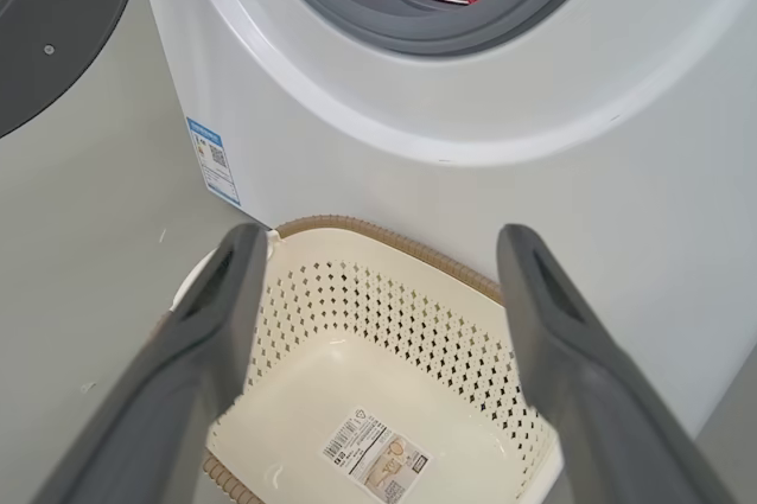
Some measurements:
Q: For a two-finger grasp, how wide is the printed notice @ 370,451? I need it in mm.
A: 54 mm.
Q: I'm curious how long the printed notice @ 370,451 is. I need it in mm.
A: 84 mm.
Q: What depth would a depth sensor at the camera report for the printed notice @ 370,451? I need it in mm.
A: 524 mm.
